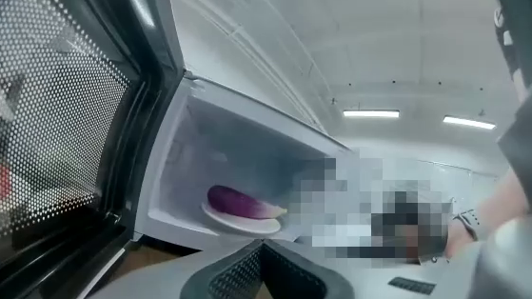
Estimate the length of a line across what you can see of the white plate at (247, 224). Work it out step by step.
Physical span ≈ 12.7 cm
Opposite edges: (204, 213), (279, 230)
Span in the image = √((279 − 204)² + (230 − 213)²) = 77 px
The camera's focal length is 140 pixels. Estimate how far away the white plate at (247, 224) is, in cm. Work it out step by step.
Depth = focal length × physical span / span in the image = 140 × 12.7 / 77 = 23.1 cm
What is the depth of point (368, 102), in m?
3.206
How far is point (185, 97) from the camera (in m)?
0.169
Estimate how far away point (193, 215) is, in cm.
21.8
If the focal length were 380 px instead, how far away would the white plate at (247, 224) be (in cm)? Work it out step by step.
Depth = focal length × physical span / span in the image = 380 × 12.7 / 77 = 62.7 cm
